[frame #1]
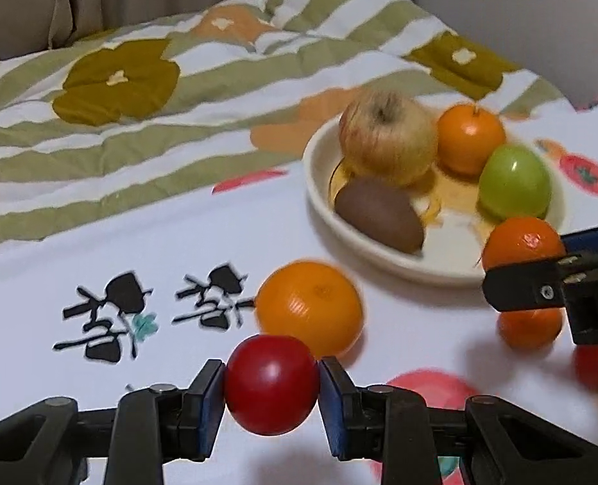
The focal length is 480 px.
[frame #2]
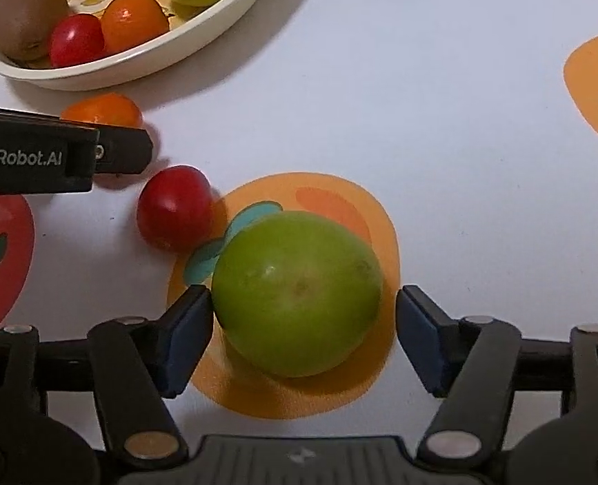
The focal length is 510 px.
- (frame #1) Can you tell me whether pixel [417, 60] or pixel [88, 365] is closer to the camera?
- Pixel [88, 365]
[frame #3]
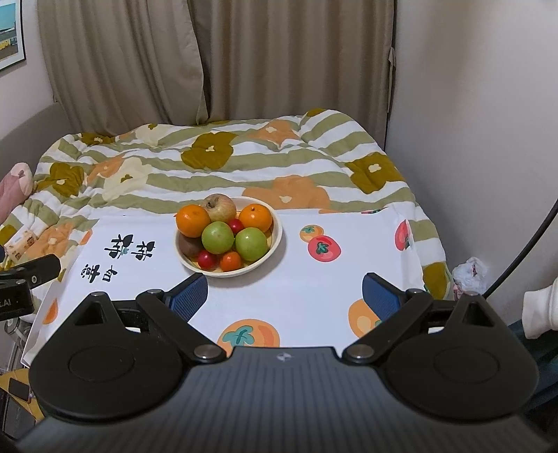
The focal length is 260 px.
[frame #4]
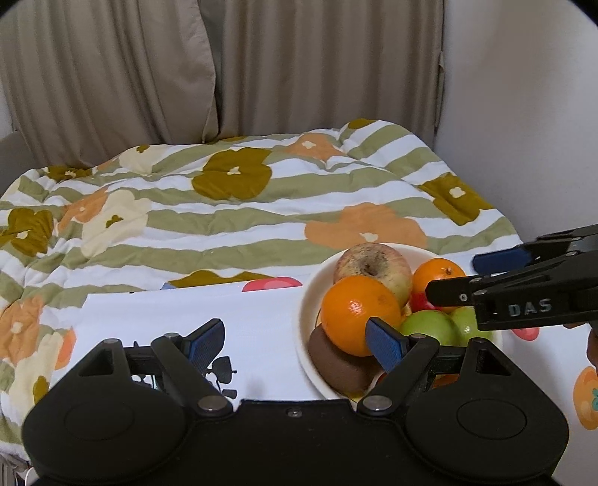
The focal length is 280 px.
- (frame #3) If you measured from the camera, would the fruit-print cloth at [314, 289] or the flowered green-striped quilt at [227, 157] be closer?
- The fruit-print cloth
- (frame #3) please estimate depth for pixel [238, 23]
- About 106.0 cm
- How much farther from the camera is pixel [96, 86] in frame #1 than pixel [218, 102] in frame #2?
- 61.5 cm
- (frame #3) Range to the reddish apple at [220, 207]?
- About 46.0 cm
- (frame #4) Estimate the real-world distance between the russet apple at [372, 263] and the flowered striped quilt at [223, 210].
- About 57.4 cm
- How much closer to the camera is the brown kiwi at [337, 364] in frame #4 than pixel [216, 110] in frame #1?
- 59.3 cm
